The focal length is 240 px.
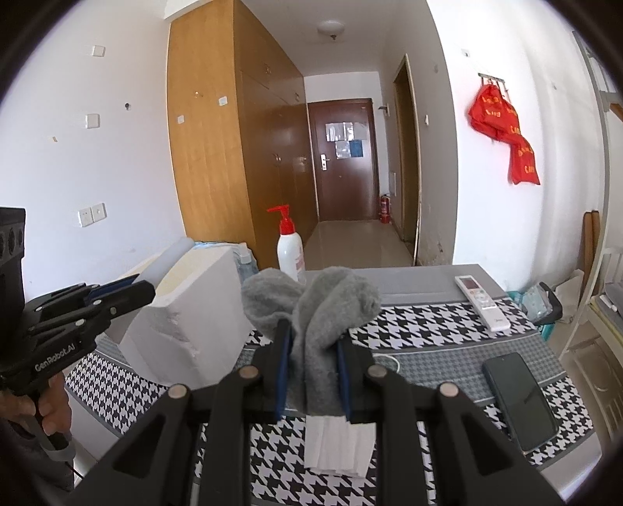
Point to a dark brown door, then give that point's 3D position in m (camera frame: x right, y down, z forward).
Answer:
(343, 159), at (0.500, -1.676, 3.522)

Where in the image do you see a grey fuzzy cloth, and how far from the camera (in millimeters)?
[319, 311], 108 millimeters

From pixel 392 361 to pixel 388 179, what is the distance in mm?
3718

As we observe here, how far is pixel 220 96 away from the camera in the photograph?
45.91 inches

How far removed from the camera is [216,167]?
54.43 inches

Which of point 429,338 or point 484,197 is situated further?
point 484,197

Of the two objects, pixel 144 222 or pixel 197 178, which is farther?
pixel 197 178

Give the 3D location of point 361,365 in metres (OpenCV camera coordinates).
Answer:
(0.019, 0.039, 0.085)

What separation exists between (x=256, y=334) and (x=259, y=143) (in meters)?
1.584

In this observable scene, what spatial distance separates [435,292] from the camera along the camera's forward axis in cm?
45.7

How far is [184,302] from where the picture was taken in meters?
0.234

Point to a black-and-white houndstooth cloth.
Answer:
(428,323)

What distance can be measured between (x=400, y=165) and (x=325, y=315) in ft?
9.573

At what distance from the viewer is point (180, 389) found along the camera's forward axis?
65mm

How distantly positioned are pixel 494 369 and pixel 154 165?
72.03 inches

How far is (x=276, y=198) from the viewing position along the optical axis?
1979 mm

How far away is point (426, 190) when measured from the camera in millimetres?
1700

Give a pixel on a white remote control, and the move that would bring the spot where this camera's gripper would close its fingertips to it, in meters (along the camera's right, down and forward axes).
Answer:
(483,304), offset (0.321, 0.037, 0.230)

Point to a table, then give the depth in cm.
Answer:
(435, 280), 49.6 cm

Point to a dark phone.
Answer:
(520,401)

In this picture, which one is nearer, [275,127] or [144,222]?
[144,222]

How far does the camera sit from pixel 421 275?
0.531m

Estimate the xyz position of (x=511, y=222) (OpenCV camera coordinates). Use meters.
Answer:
(1.247, -0.267, 1.089)
